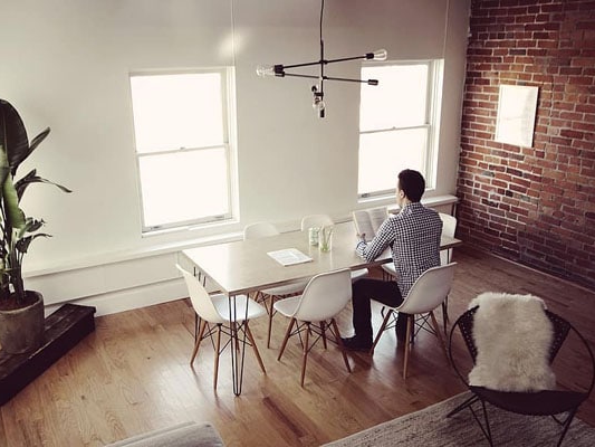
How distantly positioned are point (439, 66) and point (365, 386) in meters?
3.69

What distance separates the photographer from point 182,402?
3802 mm

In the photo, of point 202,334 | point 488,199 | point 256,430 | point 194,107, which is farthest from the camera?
point 488,199

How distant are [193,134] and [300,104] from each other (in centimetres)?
102

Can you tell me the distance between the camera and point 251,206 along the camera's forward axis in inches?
215

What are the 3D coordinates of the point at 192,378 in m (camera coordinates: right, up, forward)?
(-0.72, -1.07, 4.08)

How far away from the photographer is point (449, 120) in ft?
21.1

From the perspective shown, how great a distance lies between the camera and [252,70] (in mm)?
5112

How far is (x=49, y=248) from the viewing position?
15.3ft

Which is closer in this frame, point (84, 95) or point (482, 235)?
point (84, 95)

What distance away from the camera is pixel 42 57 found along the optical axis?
432 cm

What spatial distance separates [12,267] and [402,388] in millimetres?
2788

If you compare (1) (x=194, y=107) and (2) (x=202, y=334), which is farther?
(1) (x=194, y=107)

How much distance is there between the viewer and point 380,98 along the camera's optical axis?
6.06 m

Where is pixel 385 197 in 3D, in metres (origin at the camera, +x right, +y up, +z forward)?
(0.93, 0.28, 6.30)

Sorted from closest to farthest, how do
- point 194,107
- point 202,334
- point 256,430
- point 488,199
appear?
point 256,430 < point 202,334 < point 194,107 < point 488,199

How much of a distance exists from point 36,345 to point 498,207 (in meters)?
4.60

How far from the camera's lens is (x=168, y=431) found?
2.58m

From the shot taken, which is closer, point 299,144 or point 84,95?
point 84,95

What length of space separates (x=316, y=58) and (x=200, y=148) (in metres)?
1.36

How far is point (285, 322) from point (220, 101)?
2.00 metres

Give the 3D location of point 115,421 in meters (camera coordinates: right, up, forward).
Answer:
(-1.12, -1.21, 3.62)

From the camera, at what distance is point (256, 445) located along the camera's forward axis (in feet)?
11.1
